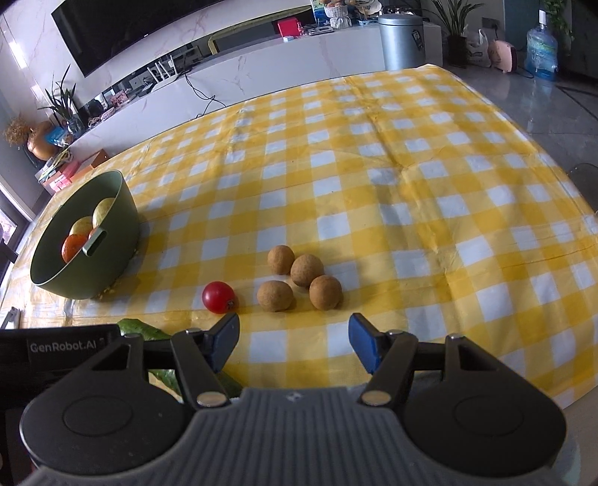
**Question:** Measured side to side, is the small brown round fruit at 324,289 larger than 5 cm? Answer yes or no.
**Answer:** No.

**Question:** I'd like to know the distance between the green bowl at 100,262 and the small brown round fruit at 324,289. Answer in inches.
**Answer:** About 9.7 in.

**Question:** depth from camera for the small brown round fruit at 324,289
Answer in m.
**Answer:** About 0.208 m.

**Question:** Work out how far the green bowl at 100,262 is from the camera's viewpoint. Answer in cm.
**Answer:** About 26.0 cm.

